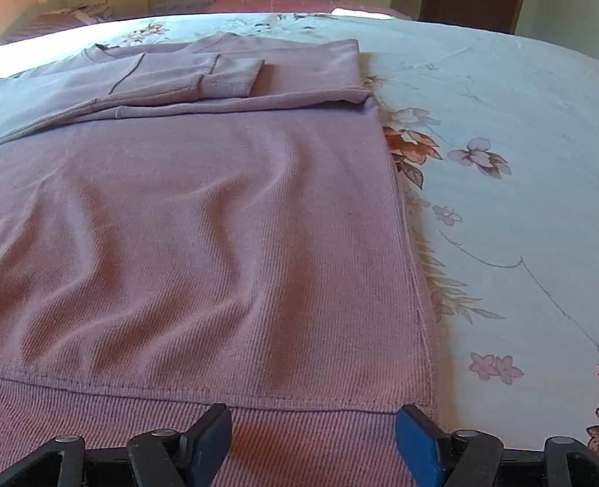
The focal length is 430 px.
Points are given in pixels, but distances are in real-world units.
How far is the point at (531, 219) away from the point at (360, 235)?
~0.132 m

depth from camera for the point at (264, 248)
~0.232 m

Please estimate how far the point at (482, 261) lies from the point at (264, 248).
~0.126 m

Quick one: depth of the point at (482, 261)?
~0.239 m

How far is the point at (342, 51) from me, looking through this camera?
~0.485 m

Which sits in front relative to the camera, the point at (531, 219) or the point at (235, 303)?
the point at (235, 303)

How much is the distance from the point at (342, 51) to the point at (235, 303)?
~0.392 m

